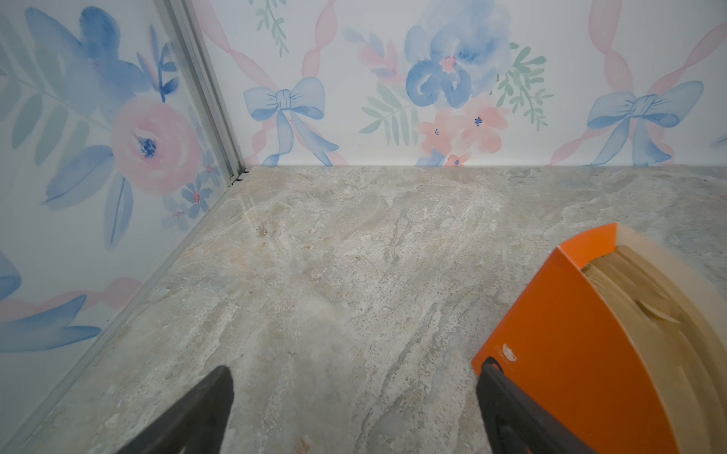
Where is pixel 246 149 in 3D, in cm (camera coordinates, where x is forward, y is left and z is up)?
(50.1, 21.9, 15.3)

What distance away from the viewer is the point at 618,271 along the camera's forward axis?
0.441 ft

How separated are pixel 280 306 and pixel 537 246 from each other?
0.290 metres

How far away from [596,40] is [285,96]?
0.467 m

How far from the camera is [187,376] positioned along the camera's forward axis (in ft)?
0.670

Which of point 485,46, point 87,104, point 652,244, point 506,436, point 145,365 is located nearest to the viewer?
point 506,436

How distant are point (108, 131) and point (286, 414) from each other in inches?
13.86

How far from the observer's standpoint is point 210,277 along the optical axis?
281mm

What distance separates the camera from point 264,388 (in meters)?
0.195

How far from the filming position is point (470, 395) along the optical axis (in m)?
0.184

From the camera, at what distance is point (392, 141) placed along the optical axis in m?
0.464

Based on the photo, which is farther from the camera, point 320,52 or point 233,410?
point 320,52

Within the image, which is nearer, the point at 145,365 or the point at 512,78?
the point at 145,365

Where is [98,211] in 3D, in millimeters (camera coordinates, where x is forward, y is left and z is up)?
(286, 292, 22)

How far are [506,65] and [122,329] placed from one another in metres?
0.567

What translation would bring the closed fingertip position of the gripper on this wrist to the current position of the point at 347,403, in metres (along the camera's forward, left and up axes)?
(0.091, 0.007, -0.066)

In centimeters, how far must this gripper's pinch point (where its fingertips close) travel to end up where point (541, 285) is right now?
10.4

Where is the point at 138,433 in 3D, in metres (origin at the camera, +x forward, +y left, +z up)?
(0.177, 0.154, -0.131)

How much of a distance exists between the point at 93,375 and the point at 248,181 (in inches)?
11.65

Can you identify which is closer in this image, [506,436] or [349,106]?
[506,436]

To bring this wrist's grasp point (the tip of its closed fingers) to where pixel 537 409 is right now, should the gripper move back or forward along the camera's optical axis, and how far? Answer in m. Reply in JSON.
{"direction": "back", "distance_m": 0.025}

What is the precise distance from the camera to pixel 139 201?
334 millimetres

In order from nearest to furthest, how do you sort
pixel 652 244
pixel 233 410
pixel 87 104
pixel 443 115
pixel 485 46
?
pixel 652 244, pixel 233 410, pixel 87 104, pixel 485 46, pixel 443 115

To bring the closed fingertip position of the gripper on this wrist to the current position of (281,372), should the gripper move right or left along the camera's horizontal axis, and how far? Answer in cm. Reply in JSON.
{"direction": "left", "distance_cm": 6.0}

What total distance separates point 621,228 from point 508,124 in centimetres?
35.2

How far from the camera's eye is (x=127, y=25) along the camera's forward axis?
0.316 meters

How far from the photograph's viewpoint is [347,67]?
1.329 feet
